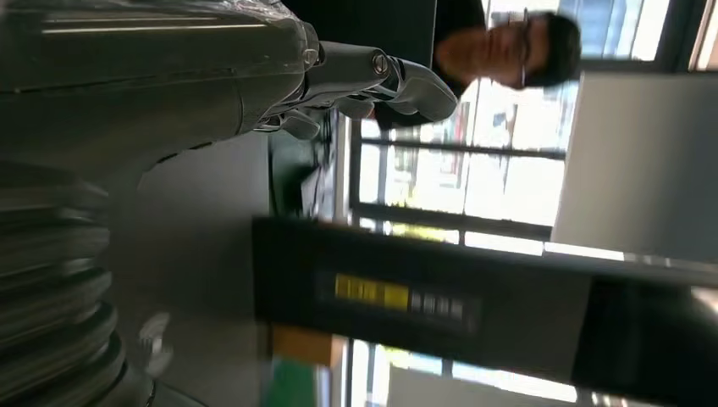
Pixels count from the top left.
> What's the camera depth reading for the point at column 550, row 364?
Around 15.1 inches
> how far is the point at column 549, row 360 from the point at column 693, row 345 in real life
Around 5.1 inches
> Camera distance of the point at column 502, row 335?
Around 15.4 inches
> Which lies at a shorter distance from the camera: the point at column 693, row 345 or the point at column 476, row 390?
The point at column 693, row 345
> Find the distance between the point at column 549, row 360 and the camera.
Around 15.1 inches
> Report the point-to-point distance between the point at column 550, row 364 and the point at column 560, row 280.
Around 3.7 inches
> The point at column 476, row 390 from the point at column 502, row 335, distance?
Around 113.1 inches
